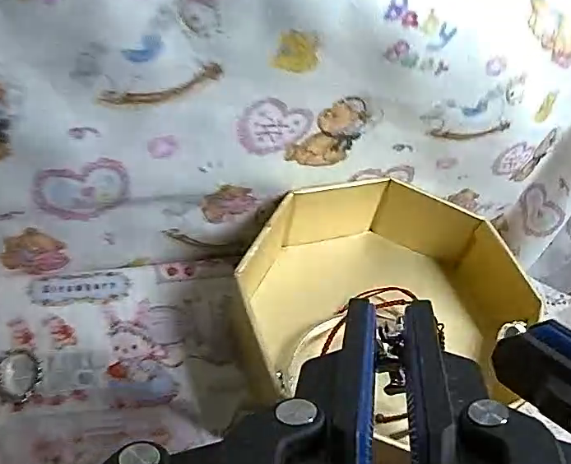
Operator: Of point <0, 81> and point <117, 313>, is the latter farther from the camera?
Robot: Yes.
Operator: Compute the norm of the vector from point <117, 313> to point <489, 361>. Use centimeters. Reply in plain English.
Robot: Best guess: 17 centimeters.
Operator: camera distance: point <457, 388> less than point <489, 361>?
Robot: Yes.
Operator: Estimate depth: point <154, 308>. Use centimeters. Reply in plain English.
Robot: It's roughly 21 centimeters from the lens.
Operator: How far does the camera sit from point <442, 241>? Use centimeters. Reply in plain English.
Robot: 24 centimeters.
Operator: If you stretched a string from point <442, 241> straight to point <154, 308>, how long would it be? Use centimeters. Reply in plain English.
Robot: Roughly 14 centimeters.
Operator: I'd like the distance from the camera to point <285, 335>. Use centimeters. Reply in plain English.
Robot: Somewhere near 21 centimeters.
